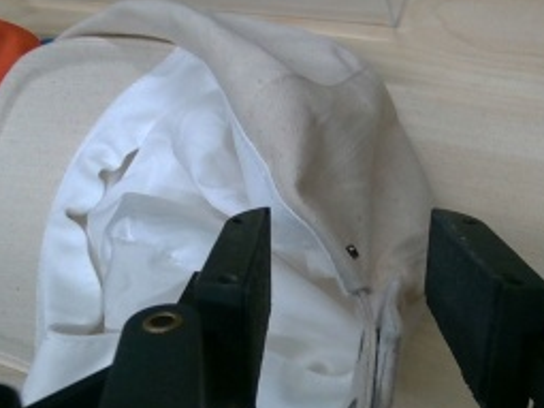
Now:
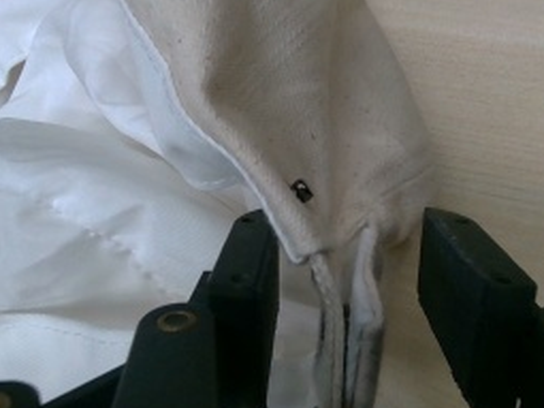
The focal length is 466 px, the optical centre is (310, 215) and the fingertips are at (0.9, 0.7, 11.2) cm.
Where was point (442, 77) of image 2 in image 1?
[455, 177]
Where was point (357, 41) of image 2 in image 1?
[390, 151]
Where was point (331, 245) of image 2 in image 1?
[370, 288]
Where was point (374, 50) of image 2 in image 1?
[403, 156]
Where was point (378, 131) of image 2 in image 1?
[404, 215]
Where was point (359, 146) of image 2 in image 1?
[390, 225]
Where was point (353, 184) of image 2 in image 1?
[384, 252]
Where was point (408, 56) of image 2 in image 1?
[429, 160]
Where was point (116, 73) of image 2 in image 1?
[212, 164]
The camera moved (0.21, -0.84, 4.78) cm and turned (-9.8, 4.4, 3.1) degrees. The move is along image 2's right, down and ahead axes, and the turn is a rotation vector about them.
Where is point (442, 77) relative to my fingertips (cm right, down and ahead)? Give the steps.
Same point in image 1: (455, 177)
Lens distortion: small
Without the rotation = (455, 177) rotated by (9.8, -4.4, -3.1) degrees = (416, 89)
Shift in x = 416 - 442 = -26 px
Pixels from centre = 416 - 310 = 106 px
Depth = (focal length * move right - pixels from centre * move ahead) / shift = (466 * 0.21 - 106 * 4.78) / (-26) = (97.86 - 506.68) / (-26) = -408.82 / (-26) = 15.7 cm
Right of the camera = (x - centre x) * depth / focal length = (442 - 310) * 15.7 / 466 = 4.4 cm
Down from the camera = (y - centre y) * depth / focal length = (77 - 215) * 15.7 / 466 = -4.6 cm
From the fingertips = (right, down, depth) - fingertips = (4.4, -4.6, 15.7) - (0.9, 0.7, 11.2) = (3.5, -5.3, 4.5) cm
Between the fingers? no
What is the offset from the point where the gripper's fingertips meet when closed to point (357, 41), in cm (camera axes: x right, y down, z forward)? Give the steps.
Same point in image 1: (390, 151)
Lens distortion: small
Without the rotation = (390, 151) rotated by (9.8, -4.4, -3.1) degrees = (350, 65)
Shift in y = 65 - 41 = 24 px
Pixels from centre = 65 - 215 = -150 px
Depth = (focal length * move down - pixels from centre * move ahead) / shift = (466 * (-0.84) - (-150) * 4.78) / 24 = (-391.44 - (-717)) / 24 = 325.56 / 24 = 13.6 cm
Right of the camera = (x - centre x) * depth / focal length = (357 - 310) * 13.6 / 466 = 1.4 cm
Down from the camera = (y - centre y) * depth / focal length = (41 - 215) * 13.6 / 466 = -5.1 cm
From the fingertips = (right, down, depth) - fingertips = (1.4, -5.1, 13.6) - (0.9, 0.7, 11.2) = (0.5, -5.8, 2.4) cm
Between the fingers? no
